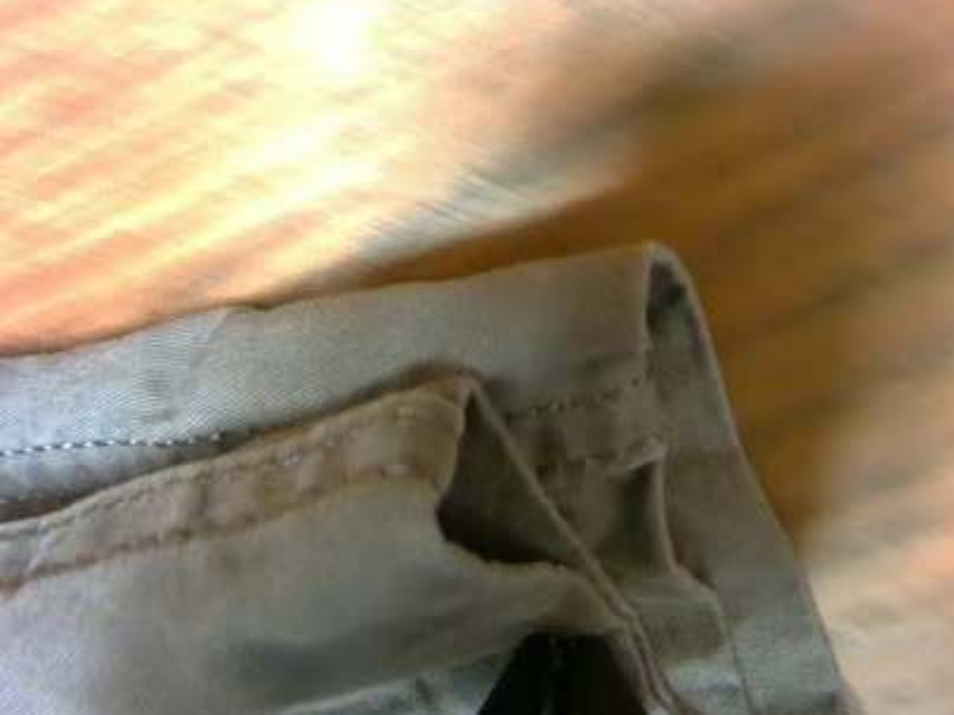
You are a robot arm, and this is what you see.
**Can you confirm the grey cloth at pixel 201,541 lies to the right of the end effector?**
no

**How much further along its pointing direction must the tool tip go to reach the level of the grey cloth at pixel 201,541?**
0.6 cm ahead.

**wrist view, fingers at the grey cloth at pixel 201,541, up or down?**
In the picture, up.

